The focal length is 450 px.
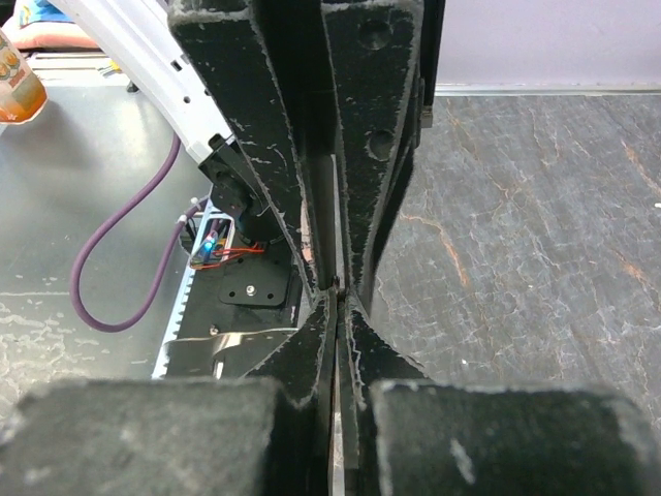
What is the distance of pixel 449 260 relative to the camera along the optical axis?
1.517 ft

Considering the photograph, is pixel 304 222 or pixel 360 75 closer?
pixel 360 75

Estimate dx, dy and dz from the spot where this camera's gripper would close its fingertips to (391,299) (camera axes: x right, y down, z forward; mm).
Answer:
(59, 34, 296)

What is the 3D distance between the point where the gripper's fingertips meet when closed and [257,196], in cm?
24.8

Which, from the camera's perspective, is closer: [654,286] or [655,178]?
[654,286]

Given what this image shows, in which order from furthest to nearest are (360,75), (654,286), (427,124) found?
(654,286), (427,124), (360,75)

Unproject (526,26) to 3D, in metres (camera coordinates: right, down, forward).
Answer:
(0.265, -0.300, 0.593)

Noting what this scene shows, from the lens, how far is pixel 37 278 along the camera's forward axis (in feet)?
1.638

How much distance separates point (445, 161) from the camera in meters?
0.537

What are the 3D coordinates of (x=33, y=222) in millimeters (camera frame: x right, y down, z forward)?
(-358, -31, 546)

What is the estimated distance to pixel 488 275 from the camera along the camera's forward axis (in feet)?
1.474

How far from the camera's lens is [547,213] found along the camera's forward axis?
0.481 m

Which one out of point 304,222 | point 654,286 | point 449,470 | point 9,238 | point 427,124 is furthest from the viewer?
point 9,238

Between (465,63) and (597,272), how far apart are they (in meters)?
0.371

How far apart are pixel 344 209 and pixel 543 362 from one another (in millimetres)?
340

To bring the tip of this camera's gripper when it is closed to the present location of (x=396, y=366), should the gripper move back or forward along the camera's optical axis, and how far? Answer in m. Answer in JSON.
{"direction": "back", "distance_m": 0.066}

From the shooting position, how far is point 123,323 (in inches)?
16.49

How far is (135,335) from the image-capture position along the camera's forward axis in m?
0.450

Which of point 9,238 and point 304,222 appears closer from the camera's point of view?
point 304,222

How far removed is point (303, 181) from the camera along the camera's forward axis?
0.136 m

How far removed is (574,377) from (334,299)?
348 millimetres

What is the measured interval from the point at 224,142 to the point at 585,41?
1.748 feet

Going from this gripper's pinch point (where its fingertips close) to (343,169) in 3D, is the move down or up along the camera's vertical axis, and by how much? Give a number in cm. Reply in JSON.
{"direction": "up", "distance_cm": 4.0}

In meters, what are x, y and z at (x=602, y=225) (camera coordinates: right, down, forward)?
(0.291, -0.024, 0.467)

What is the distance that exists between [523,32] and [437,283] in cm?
39.5

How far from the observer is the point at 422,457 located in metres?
0.029

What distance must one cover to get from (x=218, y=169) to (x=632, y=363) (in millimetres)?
402
